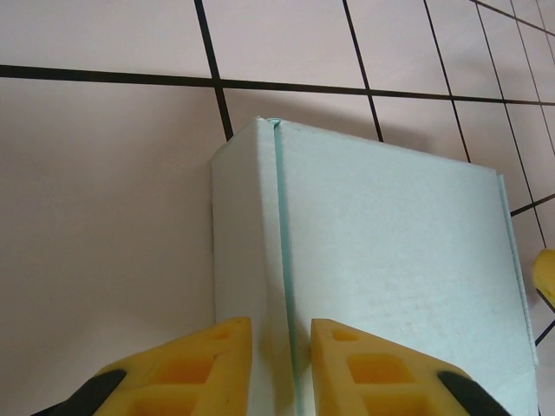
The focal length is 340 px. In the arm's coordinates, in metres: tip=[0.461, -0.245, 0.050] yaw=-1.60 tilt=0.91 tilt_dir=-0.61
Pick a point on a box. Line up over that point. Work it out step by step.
Box: at (389, 260)
Going straight down, the gripper lands at: (281, 334)
Offset right in the picture ≈ 0.046 m
Offset up in the picture ≈ 0.023 m
Picture right, in the arm's axes = (cos(yaw), sin(yaw)) = (cos(-1.60), sin(-1.60)) = (-0.029, -1.000)
Picture up, in the arm's axes = (-sin(yaw), cos(yaw)) = (1.000, -0.029)
Move = offset right * picture right + offset up * picture up = 0.046 * (-0.029, -1.000) + 0.023 * (1.000, -0.029) = (0.022, -0.047) m
Target = tip + move = (0.461, -0.245) + (0.022, -0.047) = (0.483, -0.292) m
Distance to move = sqrt(0.022^2 + (-0.047)^2) = 0.052 m
Lined up before the move (within 0.02 m)? 0.052 >= 0.02, so no
